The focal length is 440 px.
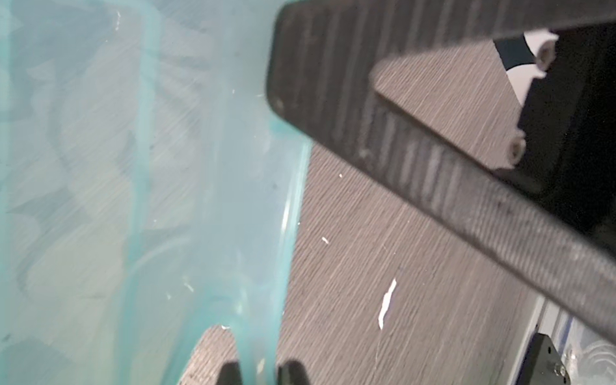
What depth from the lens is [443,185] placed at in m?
0.064

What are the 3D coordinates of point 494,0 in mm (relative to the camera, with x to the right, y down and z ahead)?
(22, -22, 55)

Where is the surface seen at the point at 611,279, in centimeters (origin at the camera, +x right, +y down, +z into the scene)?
(3.8, 1.0, 6.3)

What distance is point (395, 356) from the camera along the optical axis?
13.39 inches

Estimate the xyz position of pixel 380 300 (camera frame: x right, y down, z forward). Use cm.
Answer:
(4.9, 7.0, 33.2)

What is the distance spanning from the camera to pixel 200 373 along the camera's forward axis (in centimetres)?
22.6

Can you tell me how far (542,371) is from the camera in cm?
46.4

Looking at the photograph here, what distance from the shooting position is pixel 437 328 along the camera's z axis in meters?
0.378

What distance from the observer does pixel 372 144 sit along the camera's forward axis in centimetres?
6.3

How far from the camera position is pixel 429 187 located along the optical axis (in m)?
0.064

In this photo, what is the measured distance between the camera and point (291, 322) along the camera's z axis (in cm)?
27.2

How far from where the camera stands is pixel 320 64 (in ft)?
0.203
